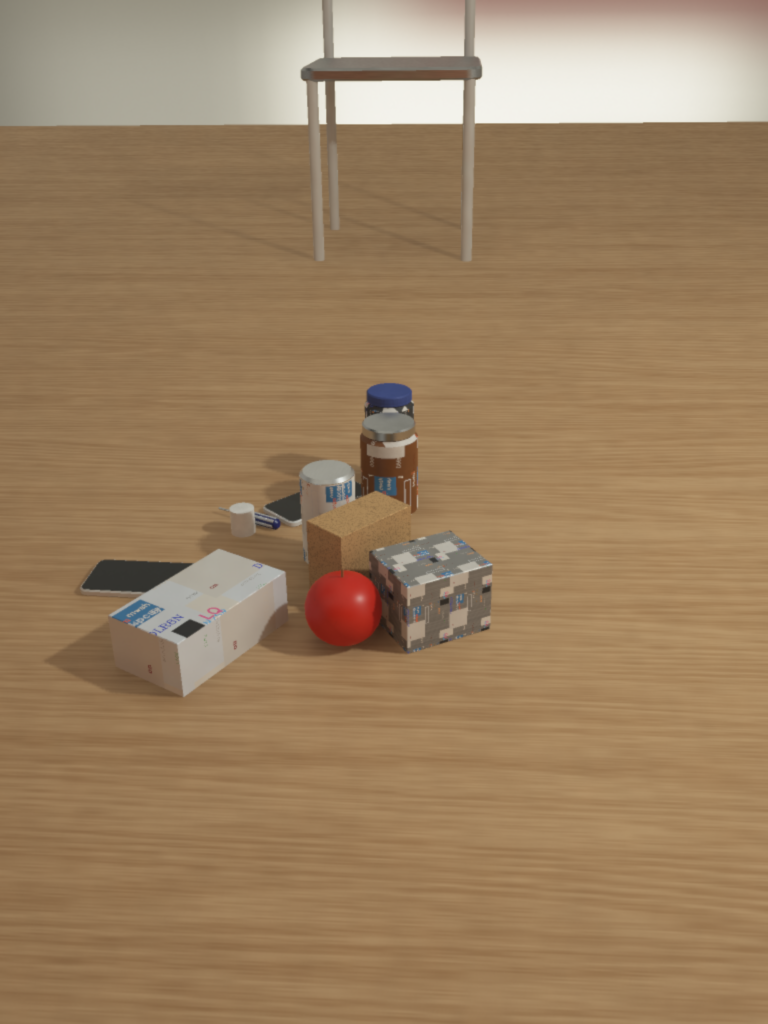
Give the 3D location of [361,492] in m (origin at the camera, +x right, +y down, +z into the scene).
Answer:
(-0.030, -0.026, 1.406)

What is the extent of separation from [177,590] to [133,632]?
7.6cm

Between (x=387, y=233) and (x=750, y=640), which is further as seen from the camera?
(x=387, y=233)

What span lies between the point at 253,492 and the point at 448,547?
0.417 metres

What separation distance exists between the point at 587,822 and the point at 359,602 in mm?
330

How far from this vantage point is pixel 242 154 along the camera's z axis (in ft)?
14.541

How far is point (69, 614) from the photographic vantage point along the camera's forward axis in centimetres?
119.7

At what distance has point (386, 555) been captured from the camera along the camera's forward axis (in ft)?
3.744

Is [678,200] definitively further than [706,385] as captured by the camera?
Yes

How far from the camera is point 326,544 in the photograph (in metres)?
1.174

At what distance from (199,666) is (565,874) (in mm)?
423

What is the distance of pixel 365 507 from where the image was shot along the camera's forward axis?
47.84 inches

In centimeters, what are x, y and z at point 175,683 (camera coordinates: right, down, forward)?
(-20.9, 17.2, 105.3)

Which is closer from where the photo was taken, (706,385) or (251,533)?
(251,533)

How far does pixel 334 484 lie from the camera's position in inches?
48.19

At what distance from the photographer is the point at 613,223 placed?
3.079 meters

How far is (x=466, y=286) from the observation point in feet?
8.084
